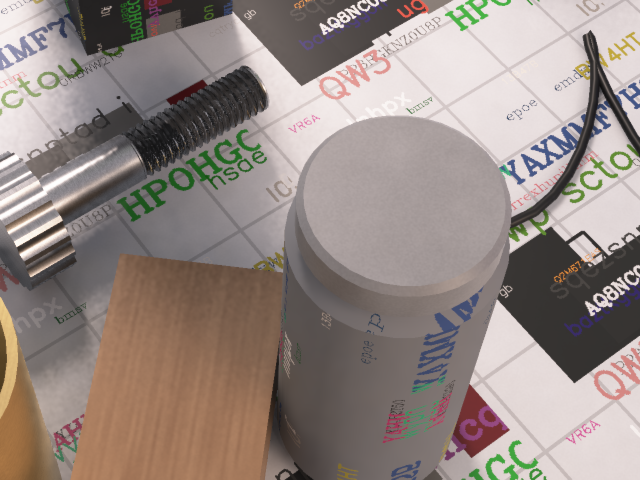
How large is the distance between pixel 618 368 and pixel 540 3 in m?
0.177

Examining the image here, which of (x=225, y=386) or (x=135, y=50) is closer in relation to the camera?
(x=225, y=386)

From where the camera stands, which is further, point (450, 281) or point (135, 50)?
point (135, 50)

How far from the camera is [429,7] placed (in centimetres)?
58.0

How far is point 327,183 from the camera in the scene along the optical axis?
0.356 metres

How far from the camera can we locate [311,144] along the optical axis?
53.9 cm

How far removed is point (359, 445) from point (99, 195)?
0.142 meters

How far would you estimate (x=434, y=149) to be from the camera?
1.193 feet

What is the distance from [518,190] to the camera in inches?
20.95

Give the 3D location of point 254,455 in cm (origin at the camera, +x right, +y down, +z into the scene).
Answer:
(-2.1, 6.9, 42.6)

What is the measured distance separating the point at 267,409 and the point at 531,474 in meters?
0.101

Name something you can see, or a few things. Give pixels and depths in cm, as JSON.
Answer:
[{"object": "bolt", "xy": [110, 173], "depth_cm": 49.0}]

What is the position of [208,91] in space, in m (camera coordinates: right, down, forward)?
(-0.043, -0.057, 0.510)

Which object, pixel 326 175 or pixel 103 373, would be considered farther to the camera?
pixel 103 373

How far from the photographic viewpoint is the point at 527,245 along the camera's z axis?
51.9cm

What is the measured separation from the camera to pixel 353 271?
342 mm

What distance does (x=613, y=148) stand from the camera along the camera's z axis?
0.545 metres

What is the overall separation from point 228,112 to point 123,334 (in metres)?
0.107
